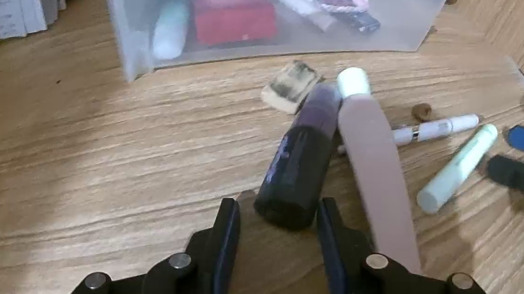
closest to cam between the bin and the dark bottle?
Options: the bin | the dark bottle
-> the dark bottle
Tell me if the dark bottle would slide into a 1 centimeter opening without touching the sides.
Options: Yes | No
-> No
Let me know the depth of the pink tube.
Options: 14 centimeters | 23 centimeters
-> 14 centimeters
